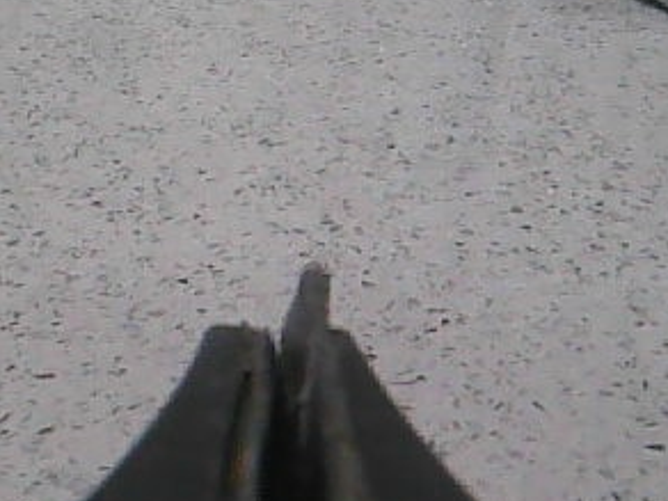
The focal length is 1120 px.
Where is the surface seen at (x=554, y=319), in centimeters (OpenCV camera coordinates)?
(4.5, 1.4, 23.6)

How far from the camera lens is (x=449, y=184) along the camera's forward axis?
0.279 m

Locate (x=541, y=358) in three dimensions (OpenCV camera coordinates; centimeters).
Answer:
(4.1, 2.1, 22.6)

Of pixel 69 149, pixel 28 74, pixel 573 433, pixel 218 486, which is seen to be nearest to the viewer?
pixel 218 486

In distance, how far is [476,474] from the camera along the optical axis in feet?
0.653

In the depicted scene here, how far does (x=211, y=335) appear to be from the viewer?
119 mm

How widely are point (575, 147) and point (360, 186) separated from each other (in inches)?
2.46

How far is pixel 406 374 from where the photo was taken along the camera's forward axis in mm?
219

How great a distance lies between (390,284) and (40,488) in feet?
0.284

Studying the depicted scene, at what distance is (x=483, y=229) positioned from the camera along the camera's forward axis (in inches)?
10.36

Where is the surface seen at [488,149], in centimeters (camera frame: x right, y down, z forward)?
(4.1, -2.7, 29.5)

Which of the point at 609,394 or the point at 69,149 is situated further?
the point at 69,149

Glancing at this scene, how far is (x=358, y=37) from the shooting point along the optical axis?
0.351 m

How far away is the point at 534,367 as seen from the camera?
22.4 cm

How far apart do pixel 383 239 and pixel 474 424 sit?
6.0 centimetres

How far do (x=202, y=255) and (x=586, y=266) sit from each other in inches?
3.36

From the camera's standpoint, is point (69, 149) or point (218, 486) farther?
point (69, 149)

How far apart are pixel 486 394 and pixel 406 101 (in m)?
0.121

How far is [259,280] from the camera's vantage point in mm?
241

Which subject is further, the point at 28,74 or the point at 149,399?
the point at 28,74

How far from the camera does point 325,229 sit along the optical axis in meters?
0.259

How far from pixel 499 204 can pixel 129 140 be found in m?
0.096

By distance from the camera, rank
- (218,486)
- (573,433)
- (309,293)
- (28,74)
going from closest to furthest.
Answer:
1. (218,486)
2. (309,293)
3. (573,433)
4. (28,74)
